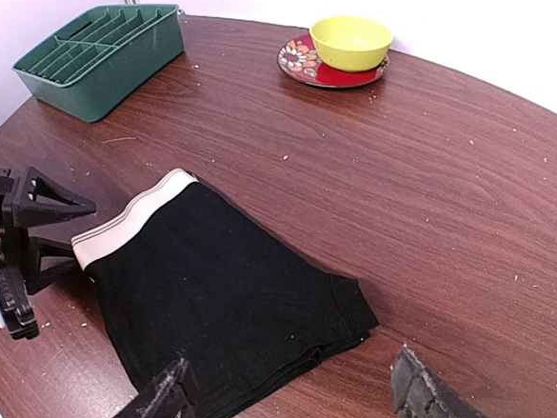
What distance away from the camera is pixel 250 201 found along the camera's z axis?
0.316 metres

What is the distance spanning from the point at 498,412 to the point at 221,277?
0.263 meters

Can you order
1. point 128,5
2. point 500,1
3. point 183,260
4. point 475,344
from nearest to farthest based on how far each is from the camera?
1. point 475,344
2. point 183,260
3. point 500,1
4. point 128,5

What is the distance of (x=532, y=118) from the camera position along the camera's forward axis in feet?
1.166

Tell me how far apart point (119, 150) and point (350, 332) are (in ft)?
1.125

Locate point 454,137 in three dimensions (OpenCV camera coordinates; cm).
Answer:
(21.1, -8.6, 34.2)

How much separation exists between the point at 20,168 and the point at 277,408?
1.602 ft

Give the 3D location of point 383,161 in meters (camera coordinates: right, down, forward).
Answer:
(0.111, -0.051, 0.329)

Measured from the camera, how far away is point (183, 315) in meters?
0.253

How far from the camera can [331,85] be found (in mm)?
388

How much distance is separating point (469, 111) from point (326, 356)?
0.355 metres

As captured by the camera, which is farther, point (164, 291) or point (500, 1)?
point (500, 1)

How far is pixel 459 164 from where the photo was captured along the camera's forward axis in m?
0.319

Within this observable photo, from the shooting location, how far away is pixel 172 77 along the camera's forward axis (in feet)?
1.504

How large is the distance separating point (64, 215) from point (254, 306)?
18.0cm

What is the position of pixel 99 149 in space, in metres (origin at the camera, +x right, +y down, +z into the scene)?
(-0.241, -0.078, 0.384)

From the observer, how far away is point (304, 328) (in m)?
0.236

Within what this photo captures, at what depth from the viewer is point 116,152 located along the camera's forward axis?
375 mm

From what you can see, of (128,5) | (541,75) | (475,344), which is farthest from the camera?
(128,5)

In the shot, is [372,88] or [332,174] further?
[372,88]

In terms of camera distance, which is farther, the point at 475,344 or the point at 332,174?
the point at 332,174

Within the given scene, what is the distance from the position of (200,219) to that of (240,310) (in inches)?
3.83

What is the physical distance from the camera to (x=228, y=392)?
8.52 inches
